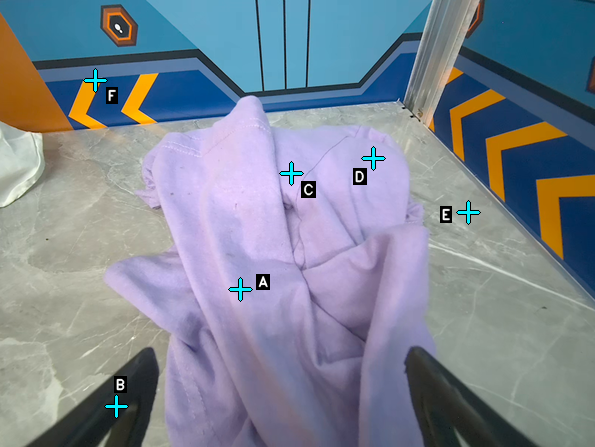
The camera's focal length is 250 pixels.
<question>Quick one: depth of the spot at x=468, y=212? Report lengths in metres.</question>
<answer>0.259m.</answer>
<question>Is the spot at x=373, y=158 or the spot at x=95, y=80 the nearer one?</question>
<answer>The spot at x=373, y=158.</answer>
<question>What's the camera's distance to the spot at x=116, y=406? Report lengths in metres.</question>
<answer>0.070m.</answer>
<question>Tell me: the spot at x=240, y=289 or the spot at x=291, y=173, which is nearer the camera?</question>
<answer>The spot at x=240, y=289.</answer>
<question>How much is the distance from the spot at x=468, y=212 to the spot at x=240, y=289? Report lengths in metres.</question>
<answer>0.235m.</answer>
